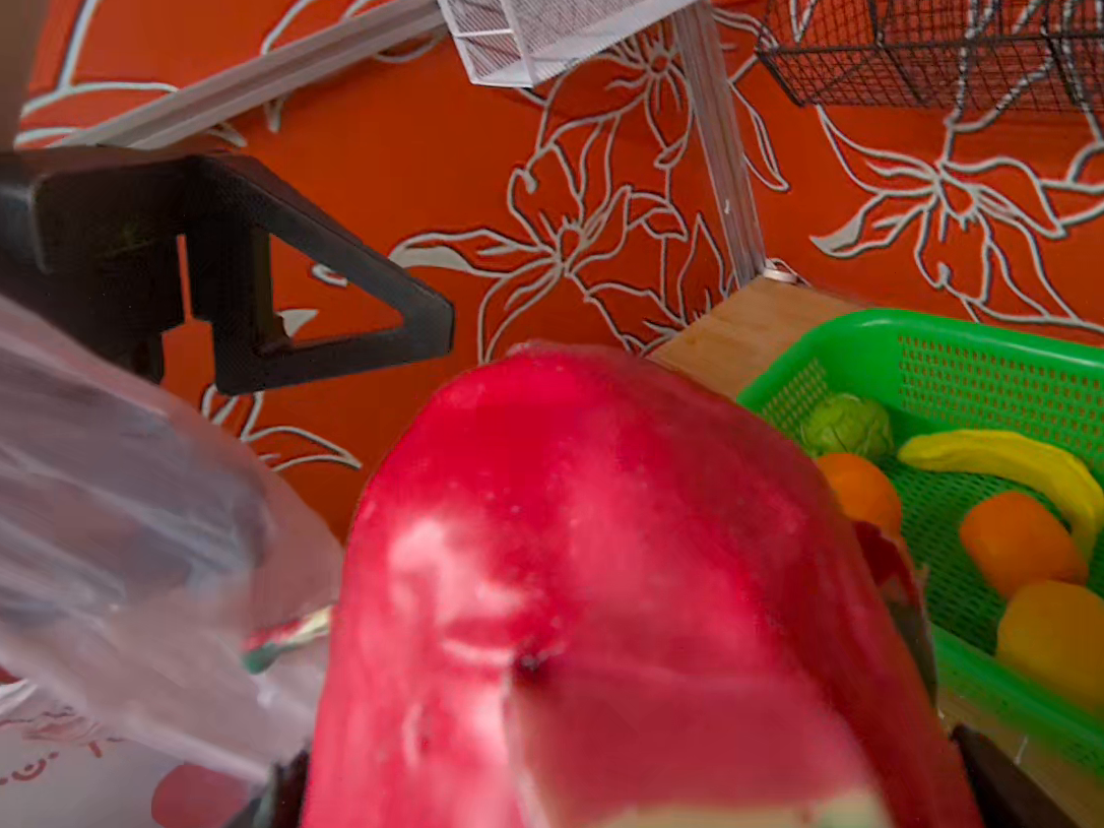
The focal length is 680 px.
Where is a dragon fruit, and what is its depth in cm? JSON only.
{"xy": [641, 790], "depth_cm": 5.8}
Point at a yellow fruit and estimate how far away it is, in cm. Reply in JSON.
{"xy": [1067, 642], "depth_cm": 36.0}
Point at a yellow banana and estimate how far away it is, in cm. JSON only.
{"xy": [979, 452], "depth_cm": 54.1}
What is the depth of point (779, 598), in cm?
6.8
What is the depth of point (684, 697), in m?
0.063
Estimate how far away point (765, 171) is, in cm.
87.3
